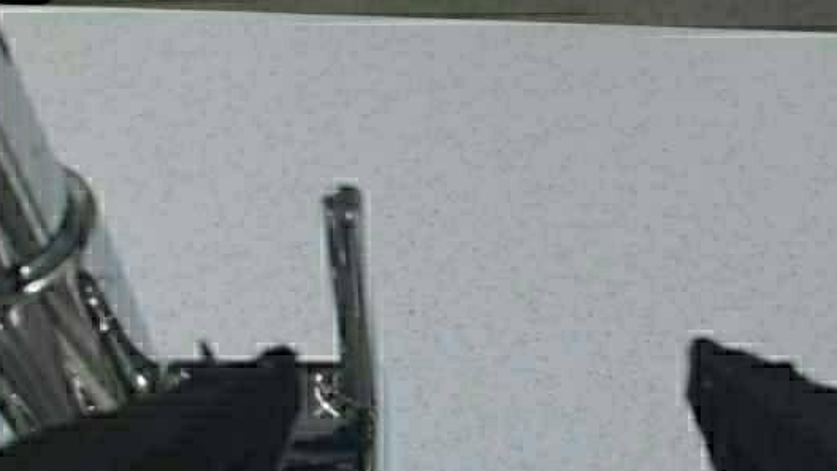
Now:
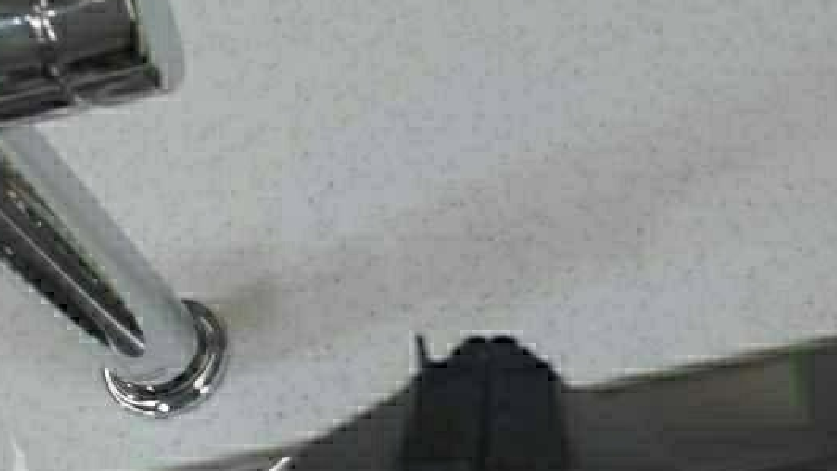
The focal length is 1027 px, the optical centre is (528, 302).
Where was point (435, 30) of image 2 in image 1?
[567, 366]
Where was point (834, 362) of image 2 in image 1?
out of view
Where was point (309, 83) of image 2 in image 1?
[432, 390]
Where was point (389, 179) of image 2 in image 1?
out of view
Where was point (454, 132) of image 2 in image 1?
out of view
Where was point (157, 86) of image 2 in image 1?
out of view
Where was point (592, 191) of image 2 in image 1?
out of view
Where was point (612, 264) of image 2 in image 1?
out of view
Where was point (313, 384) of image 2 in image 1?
out of view
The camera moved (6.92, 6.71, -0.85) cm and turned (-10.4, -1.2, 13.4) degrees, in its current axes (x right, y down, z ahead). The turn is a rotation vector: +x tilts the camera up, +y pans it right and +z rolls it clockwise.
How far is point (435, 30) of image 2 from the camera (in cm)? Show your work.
Match in image 1: (567, 366)
Lens distortion: small
With the camera's turn undone = (567, 366) rotated by (10.4, 1.2, -13.4) degrees = (581, 167)
Shift in x = 581 - 435 = 146 px
Pixels from centre = 581 - 528 = 53 px
Depth = (focal length * move right - pixels from centre * move ahead) / shift = (1027 * 6.92 - 53 * (-0.85)) / 146 = (7106.84 - (-45.05)) / 146 = 7151.89 / 146 = 49.0 cm
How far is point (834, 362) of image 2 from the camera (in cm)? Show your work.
Match in image 1: out of view, so can't triangulate
Estimated depth ≈ 42.5 cm
